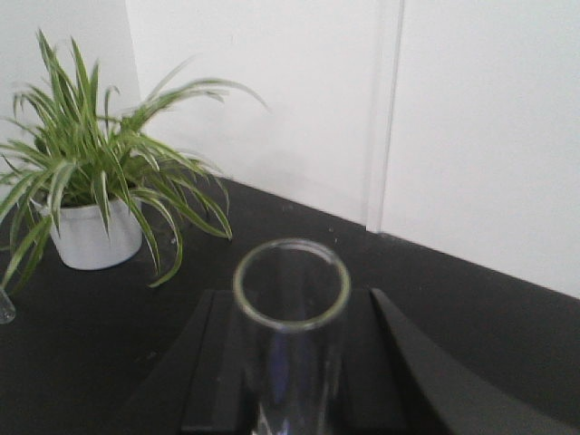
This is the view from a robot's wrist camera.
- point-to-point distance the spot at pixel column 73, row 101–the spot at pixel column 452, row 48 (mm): 610
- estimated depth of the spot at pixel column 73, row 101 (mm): 739
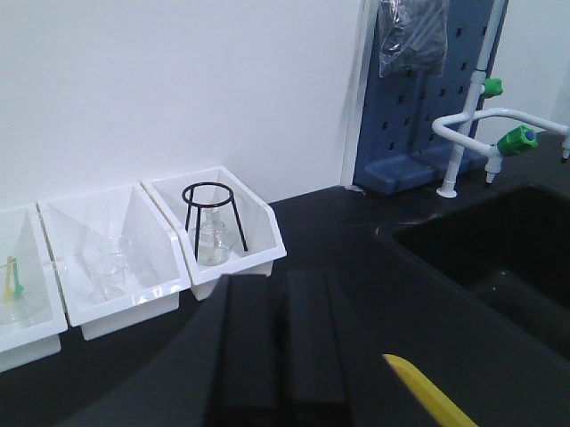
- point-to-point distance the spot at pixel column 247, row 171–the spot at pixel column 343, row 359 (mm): 812
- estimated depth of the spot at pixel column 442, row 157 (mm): 1089
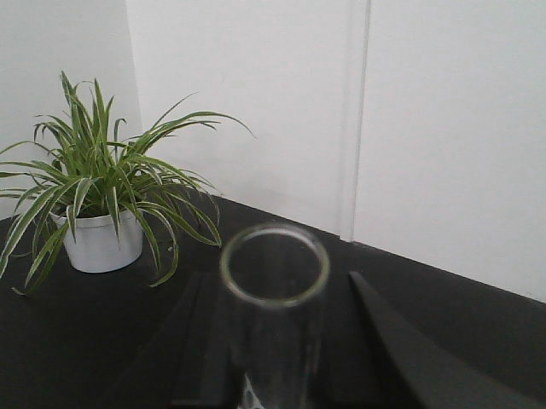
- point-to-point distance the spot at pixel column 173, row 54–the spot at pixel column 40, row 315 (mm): 722
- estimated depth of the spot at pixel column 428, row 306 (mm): 740
